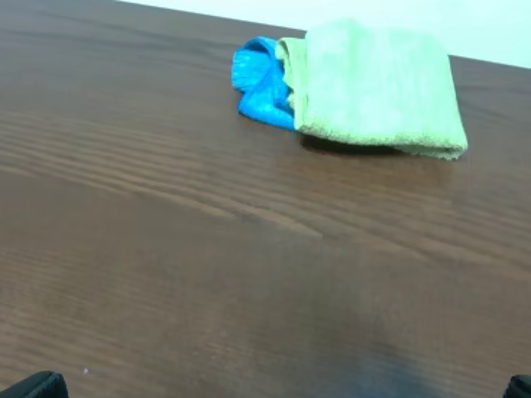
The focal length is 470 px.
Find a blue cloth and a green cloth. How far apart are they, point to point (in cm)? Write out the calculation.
Blue cloth: at (258, 83), depth: about 42.4 cm
Green cloth: at (368, 78), depth: about 38.1 cm
Difference across the image: about 9.2 cm
Depth difference = 42.4 - 38.1 = 4.3 cm
Total distance = sqrt(difference across the image^2 + depth difference^2) = sqrt(9.2^2 + 4.3^2) = 10.2 cm
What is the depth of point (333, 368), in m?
0.26
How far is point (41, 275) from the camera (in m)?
0.29
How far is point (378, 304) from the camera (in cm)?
28.8
